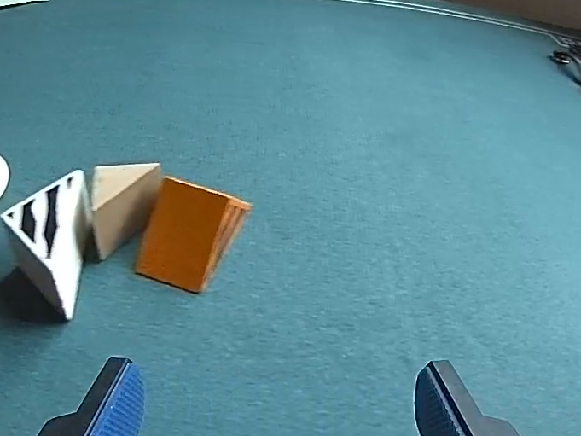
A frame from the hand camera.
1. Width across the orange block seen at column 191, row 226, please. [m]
0.033 m
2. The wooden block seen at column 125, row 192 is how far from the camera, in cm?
20.4 cm
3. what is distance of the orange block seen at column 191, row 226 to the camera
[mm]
207 mm
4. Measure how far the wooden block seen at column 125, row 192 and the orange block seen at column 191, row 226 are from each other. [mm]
30 mm
